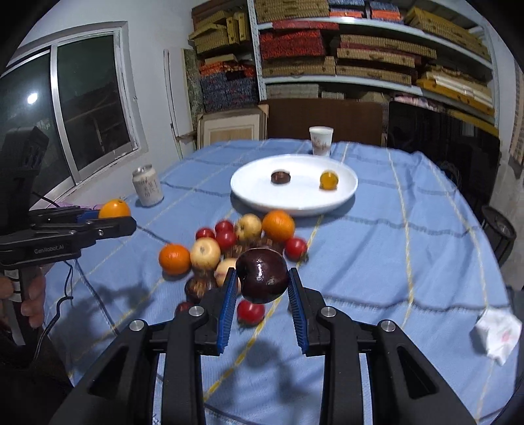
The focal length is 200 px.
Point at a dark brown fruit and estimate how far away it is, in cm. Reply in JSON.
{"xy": [261, 267], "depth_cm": 10.9}
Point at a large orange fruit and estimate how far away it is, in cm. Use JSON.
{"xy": [277, 223], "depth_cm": 27.2}
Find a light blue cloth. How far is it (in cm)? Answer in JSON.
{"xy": [359, 254], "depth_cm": 25.6}
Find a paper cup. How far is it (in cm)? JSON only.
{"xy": [321, 135], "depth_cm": 52.8}
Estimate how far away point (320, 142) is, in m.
0.542
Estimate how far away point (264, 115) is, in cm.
133.3
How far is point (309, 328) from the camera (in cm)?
6.6
